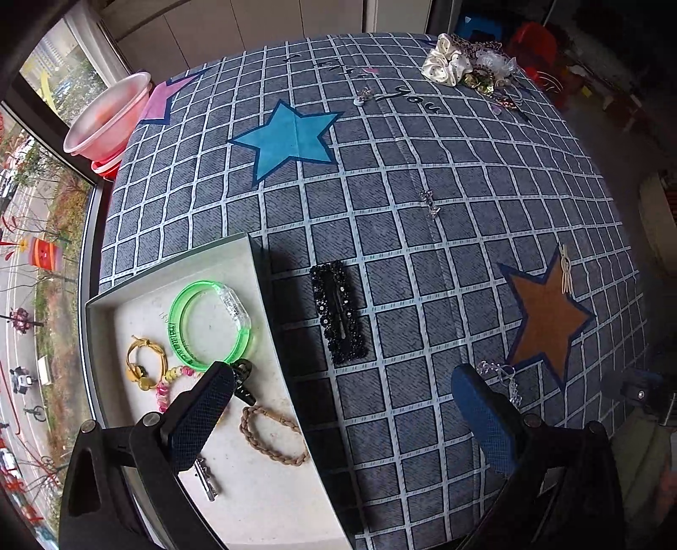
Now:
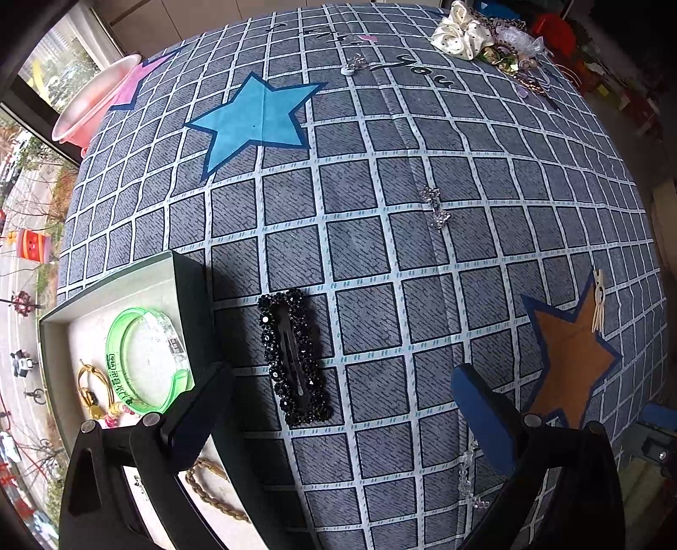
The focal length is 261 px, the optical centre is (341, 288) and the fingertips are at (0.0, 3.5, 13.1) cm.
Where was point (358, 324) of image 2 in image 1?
[382, 284]
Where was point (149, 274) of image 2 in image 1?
[215, 255]
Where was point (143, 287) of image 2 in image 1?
[206, 266]
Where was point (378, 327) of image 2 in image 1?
[396, 285]
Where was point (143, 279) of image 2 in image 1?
[207, 260]
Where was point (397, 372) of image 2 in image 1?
[412, 317]
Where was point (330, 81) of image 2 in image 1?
[346, 111]
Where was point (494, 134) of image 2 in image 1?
[472, 148]
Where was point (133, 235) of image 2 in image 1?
[190, 227]
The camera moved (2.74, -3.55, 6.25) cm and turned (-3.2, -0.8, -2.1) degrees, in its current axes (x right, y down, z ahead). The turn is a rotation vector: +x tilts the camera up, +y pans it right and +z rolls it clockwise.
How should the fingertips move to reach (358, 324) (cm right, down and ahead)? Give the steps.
Match in image 1: (382, 284)
Lens distortion: small
With the camera's turn undone = (382, 284) rotated by (3.2, 0.8, 2.1) degrees = (386, 271)
Parallax in y = 271 - 324 = -53 px
Pixels from centre = 271 - 288 = -17 px
Depth = (focal length * move down - pixels from centre * move ahead) / parallax = (261 * (-3.55) - (-17) * 6.25) / (-53) = (-926.55 - (-106.25)) / (-53) = -820.3 / (-53) = 15.5 cm
Right of the camera = (x - centre x) * depth / focal length = (358 - 341) * 15.5 / 261 = 1.0 cm
Down from the camera = (y - centre y) * depth / focal length = (324 - 288) * 15.5 / 261 = 2.1 cm
From the fingertips = (right, down, depth) - fingertips = (1.0, 2.1, 15.5) - (0.0, 3.5, 13.1) = (1.0, -1.4, 2.4) cm
If I closed now, would that point be between the fingertips? no
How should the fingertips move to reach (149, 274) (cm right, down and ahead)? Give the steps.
Match in image 1: (215, 255)
Lens distortion: too large to triangulate
Depth by eye ~ 14.0 cm
Right of the camera ~ -12.8 cm
Down from the camera ~ -0.9 cm
From the fingertips = (right, down, depth) - fingertips = (-12.8, -0.9, 14.0) - (0.0, 3.5, 13.1) = (-12.8, -4.4, 0.9) cm
If I closed now, would that point be between the fingertips? no
